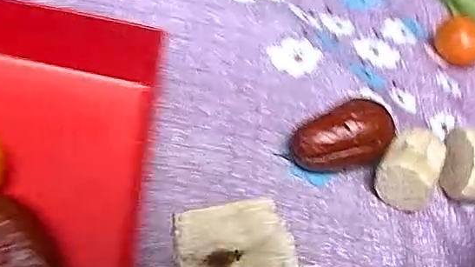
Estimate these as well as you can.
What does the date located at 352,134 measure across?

Something like 27 mm.

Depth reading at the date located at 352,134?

Estimated at 223 mm.

